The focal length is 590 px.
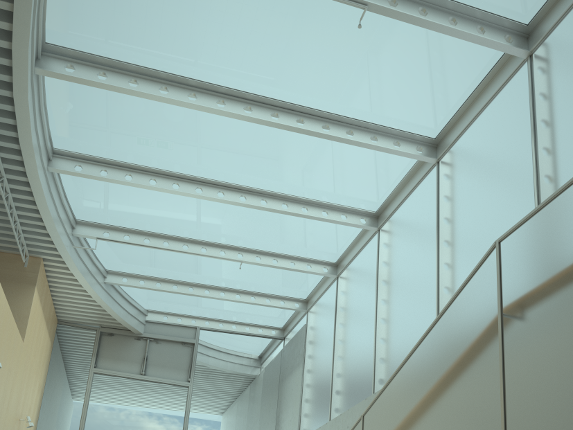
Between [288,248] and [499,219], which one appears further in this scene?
[288,248]

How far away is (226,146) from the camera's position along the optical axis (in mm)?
7881

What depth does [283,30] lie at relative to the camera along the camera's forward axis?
251 inches

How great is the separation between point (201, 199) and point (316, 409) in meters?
4.06

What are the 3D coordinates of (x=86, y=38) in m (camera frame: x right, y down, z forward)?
(-1.92, -1.60, 6.54)

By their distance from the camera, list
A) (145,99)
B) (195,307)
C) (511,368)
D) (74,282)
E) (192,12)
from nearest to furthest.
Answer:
(511,368) → (192,12) → (145,99) → (74,282) → (195,307)

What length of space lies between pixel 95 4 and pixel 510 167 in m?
4.08

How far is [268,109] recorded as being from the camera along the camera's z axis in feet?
23.6

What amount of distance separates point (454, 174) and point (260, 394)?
23.8 ft

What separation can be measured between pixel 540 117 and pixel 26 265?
295 inches

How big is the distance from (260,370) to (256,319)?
113 cm

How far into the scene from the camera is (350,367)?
28.6 feet

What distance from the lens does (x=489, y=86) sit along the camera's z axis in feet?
22.3

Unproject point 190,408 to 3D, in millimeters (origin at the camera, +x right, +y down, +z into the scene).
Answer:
(-2039, 3907, 11789)

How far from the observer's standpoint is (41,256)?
9521 mm

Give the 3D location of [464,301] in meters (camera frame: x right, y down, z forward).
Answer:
(0.89, 0.42, 2.94)

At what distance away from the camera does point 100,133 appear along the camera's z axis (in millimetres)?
7751

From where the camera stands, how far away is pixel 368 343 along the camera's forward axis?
826 centimetres

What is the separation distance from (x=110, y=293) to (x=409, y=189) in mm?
5988

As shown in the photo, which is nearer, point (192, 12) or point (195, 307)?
point (192, 12)

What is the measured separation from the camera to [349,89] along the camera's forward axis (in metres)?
6.99

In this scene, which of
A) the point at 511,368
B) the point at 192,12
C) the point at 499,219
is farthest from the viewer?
the point at 192,12

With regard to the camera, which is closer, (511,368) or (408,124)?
(511,368)
